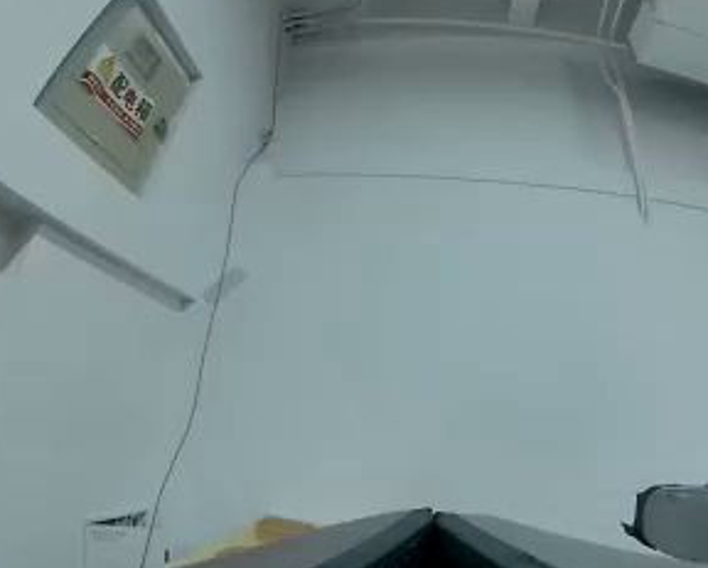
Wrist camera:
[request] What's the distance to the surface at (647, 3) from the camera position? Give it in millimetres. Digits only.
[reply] 1163
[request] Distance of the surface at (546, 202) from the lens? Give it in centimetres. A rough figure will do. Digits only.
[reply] 140
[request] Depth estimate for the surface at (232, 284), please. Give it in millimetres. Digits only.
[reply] 1538
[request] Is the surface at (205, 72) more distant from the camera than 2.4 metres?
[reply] no
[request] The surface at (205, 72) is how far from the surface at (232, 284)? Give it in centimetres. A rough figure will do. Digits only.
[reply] 83
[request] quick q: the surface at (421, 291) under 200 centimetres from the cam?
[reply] yes
